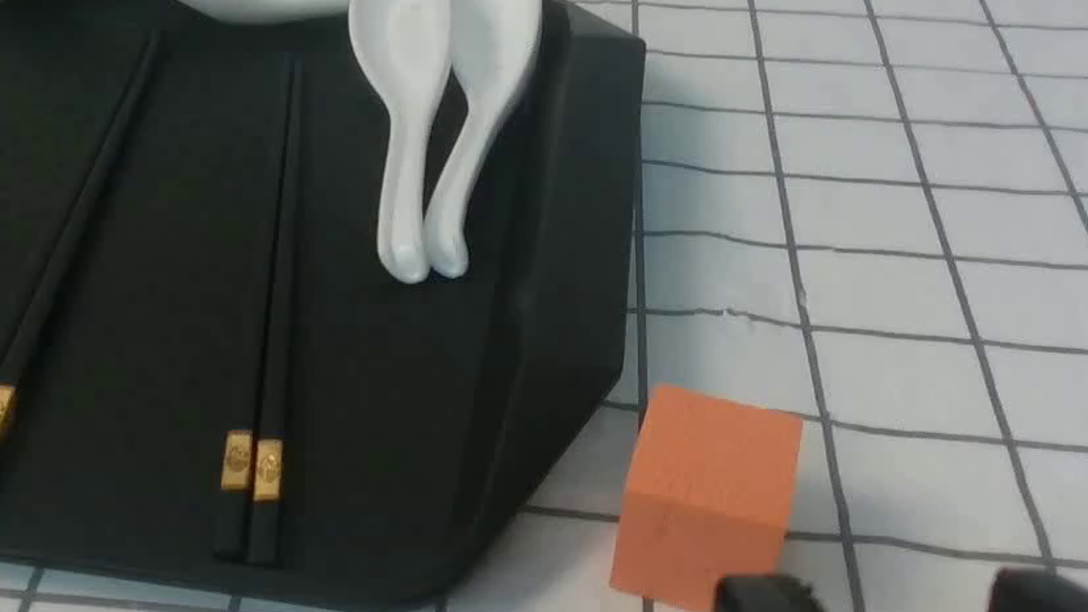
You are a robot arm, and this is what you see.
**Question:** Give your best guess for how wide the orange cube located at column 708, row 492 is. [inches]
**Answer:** 1.3 in

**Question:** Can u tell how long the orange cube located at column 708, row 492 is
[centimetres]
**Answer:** 4.7 cm

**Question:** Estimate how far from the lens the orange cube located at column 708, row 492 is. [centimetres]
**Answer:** 24.7 cm

